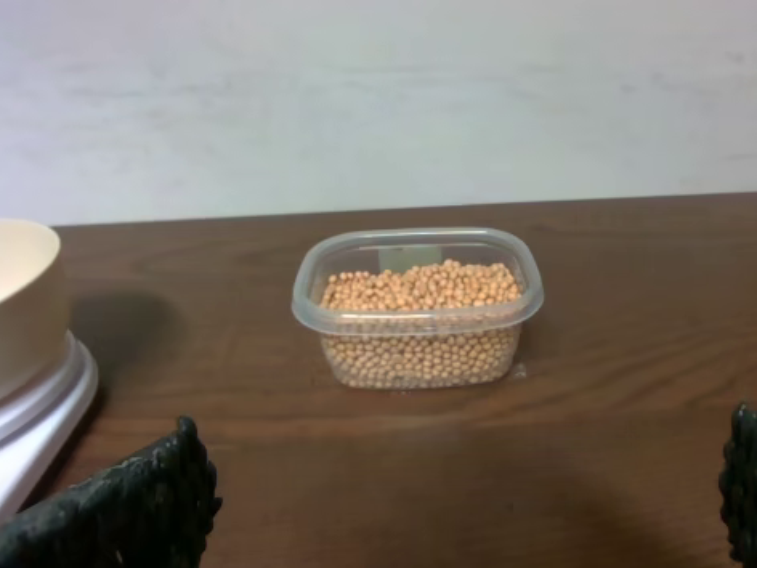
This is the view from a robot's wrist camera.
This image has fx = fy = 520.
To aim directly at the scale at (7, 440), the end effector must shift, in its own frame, down.
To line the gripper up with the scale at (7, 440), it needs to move 0.247 meters left.
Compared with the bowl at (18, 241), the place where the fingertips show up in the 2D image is lower.
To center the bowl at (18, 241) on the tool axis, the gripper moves 0.287 meters left and 0.041 meters down.
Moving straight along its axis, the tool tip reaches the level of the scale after 0.148 meters.
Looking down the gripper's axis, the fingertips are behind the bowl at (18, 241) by 0.243 meters.
